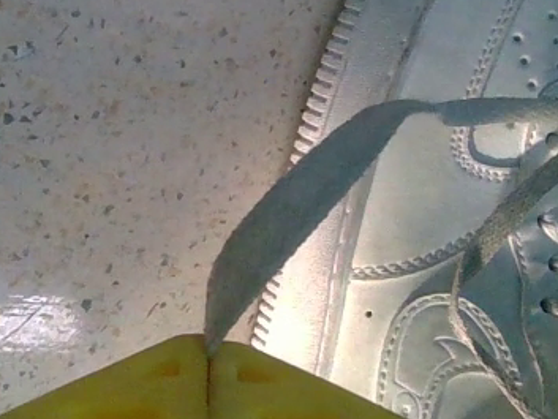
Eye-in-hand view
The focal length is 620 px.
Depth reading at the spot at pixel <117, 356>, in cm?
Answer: 18.9 cm
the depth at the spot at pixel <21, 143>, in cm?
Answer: 13.8 cm
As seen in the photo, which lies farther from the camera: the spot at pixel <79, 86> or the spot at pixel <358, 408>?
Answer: the spot at pixel <79, 86>
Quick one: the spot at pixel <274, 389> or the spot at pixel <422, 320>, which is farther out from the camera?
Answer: the spot at pixel <422, 320>
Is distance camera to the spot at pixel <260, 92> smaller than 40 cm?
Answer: yes
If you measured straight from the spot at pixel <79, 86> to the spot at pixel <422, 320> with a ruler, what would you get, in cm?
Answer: 12.0 cm
